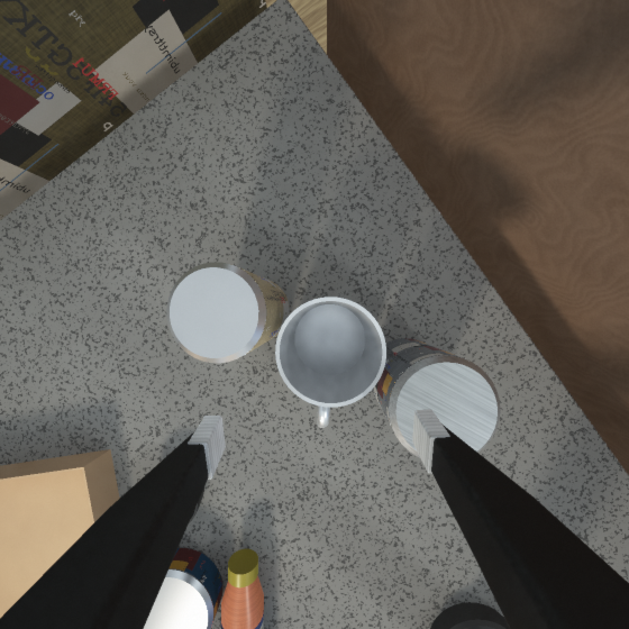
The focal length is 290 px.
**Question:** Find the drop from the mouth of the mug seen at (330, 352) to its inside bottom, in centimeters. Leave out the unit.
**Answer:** 8.2

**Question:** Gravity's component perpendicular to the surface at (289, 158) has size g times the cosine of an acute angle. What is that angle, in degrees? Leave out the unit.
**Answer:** 0

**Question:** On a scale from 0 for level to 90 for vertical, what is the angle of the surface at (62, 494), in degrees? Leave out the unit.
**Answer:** 0

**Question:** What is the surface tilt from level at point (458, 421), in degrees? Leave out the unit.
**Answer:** 0

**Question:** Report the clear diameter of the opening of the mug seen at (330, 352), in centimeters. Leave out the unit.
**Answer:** 7.7

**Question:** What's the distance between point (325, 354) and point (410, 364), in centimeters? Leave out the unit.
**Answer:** 11.5

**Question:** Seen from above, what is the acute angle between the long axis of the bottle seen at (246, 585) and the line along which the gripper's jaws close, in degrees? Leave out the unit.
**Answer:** 87

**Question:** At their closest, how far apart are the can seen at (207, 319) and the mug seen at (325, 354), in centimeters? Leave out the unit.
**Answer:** 0.6

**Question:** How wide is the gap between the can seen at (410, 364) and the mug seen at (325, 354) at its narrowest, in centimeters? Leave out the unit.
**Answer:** 0.6

